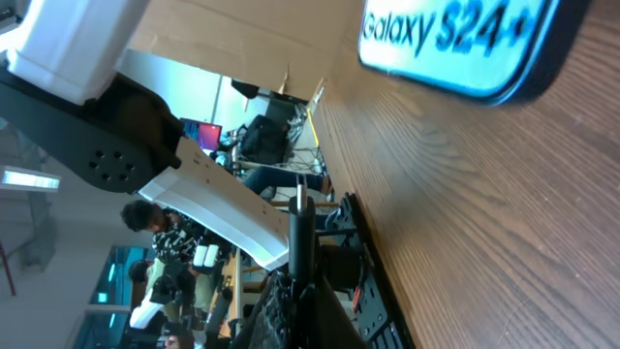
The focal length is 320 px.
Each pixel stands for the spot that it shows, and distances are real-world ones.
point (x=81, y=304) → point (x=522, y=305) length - 4.439m
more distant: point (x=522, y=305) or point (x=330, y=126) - point (x=330, y=126)
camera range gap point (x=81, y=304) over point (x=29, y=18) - 3.292m
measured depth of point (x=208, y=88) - 3.081m
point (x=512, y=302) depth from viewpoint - 0.279m
